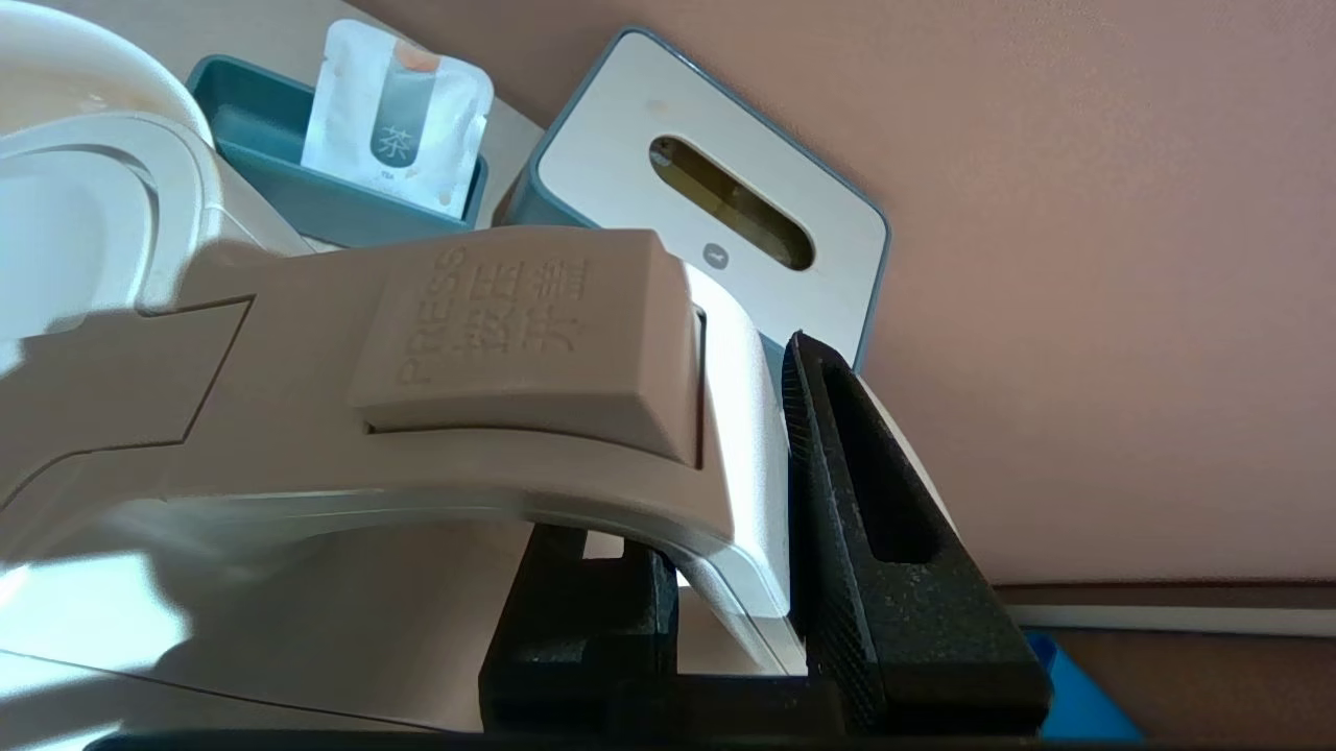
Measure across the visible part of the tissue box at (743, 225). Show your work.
Physical span ≈ 16.5 cm
Edge pixels: (560, 116), (875, 303)
Span in the image = √((875 − 560)² + (303 − 116)²) = 366 px
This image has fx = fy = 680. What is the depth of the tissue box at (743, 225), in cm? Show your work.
Distance = focal length × physical span ÷ span in the image = 680 × 16.5 ÷ 366 = 30.7 cm
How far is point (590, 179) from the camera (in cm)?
26.8
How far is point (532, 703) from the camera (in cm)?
7.0
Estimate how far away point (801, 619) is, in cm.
8.9
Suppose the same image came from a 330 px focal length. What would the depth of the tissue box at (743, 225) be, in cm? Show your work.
Distance = focal length × physical span ÷ span in the image = 330 × 16.5 ÷ 366 = 14.9 cm
